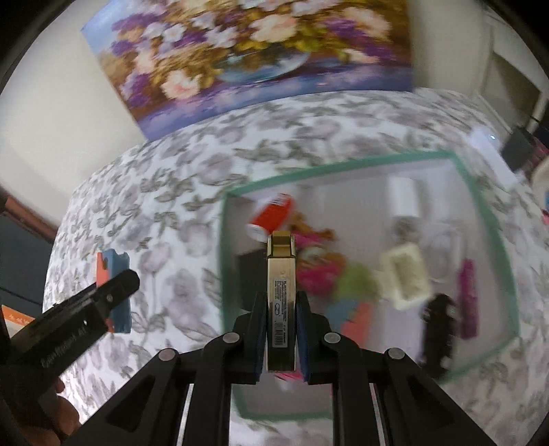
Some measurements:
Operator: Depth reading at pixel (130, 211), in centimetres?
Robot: 31.8
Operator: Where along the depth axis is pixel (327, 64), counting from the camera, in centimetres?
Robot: 26.5
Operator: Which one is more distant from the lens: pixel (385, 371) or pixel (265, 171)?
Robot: pixel (265, 171)
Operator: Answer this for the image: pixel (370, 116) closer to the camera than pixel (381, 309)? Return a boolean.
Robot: false
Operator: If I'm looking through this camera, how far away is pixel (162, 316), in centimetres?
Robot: 22.4
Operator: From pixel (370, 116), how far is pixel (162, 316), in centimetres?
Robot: 41.1
